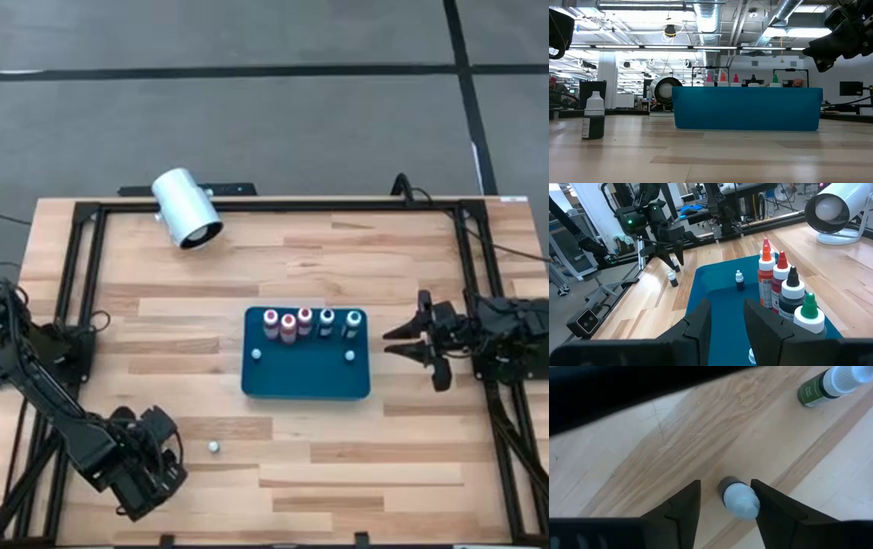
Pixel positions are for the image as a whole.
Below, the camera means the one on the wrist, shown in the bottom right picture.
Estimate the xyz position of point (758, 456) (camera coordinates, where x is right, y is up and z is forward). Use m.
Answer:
(0.034, 0.002, 0.121)

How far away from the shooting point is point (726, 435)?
11.9cm

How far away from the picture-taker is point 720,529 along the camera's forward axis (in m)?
0.122

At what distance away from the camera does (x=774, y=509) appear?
0.072 meters

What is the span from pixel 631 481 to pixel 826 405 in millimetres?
155

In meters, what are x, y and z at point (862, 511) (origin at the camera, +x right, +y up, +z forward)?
(0.121, -0.042, 0.130)

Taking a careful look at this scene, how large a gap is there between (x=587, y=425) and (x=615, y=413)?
20 mm

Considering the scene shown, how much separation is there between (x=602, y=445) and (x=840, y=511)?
18.5 centimetres

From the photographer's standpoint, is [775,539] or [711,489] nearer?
[775,539]

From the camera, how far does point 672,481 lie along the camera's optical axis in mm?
118

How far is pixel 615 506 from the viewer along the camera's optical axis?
11.6 cm

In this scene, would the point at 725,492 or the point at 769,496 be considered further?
the point at 725,492

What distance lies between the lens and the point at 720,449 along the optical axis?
0.119 metres

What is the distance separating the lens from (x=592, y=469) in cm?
11.3

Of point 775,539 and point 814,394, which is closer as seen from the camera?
point 775,539

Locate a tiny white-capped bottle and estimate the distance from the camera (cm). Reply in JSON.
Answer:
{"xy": [740, 499], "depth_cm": 8.6}

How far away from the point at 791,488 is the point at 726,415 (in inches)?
2.92

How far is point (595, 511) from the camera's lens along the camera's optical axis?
0.115m
